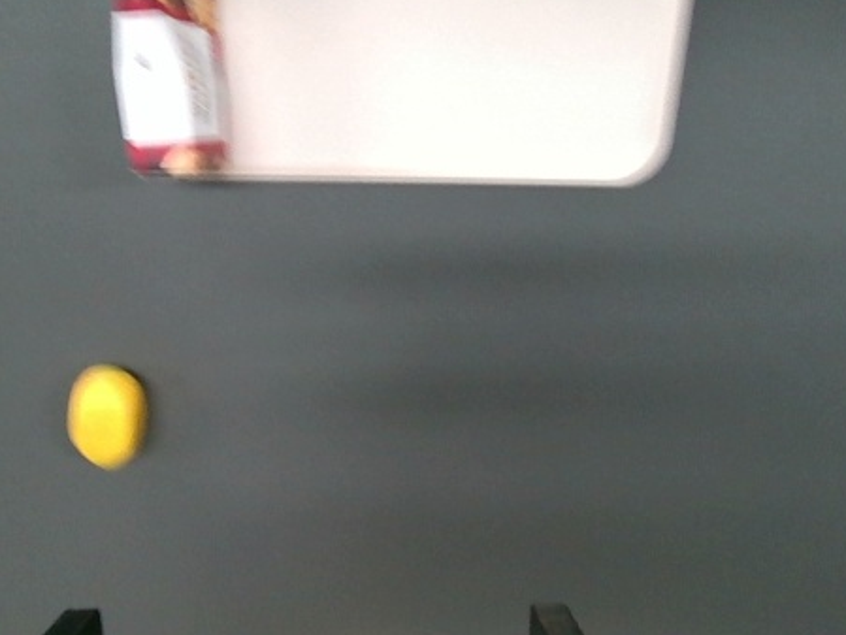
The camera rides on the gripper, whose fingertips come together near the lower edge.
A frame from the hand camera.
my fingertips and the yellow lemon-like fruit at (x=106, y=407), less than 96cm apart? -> yes
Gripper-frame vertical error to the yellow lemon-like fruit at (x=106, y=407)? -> down 3.6cm
